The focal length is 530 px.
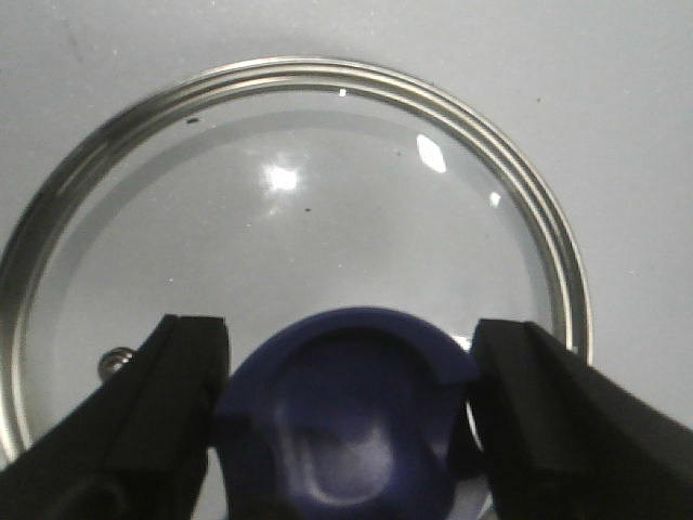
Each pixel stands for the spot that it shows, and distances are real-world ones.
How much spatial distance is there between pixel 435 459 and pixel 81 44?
0.471 ft

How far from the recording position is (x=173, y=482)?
7.5 centimetres

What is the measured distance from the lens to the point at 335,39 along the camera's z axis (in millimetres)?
164

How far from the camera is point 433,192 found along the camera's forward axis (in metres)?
0.174

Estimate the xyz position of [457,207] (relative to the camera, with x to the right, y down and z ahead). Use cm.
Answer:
(3.6, -0.9, 17.6)

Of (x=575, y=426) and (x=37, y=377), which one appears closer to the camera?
(x=575, y=426)

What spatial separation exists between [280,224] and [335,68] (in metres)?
0.051

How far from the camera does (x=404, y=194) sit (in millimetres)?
173

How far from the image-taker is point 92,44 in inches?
6.04

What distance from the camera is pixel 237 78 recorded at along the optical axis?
0.160 meters

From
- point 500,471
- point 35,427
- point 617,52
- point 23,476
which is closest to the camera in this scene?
point 23,476

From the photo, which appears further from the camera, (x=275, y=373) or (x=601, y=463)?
(x=275, y=373)

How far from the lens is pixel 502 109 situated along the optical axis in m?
0.175

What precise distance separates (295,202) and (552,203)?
0.284ft

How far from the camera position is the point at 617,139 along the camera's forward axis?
0.183 meters

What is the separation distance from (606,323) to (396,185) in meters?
0.091

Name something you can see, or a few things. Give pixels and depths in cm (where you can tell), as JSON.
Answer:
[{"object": "glass lid", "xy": [292, 217]}, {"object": "blue knob", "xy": [347, 424], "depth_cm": 10.4}, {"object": "white table", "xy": [605, 87], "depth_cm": 18.1}]

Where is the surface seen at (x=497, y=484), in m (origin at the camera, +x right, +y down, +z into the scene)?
(0.025, 0.042, 0.090)
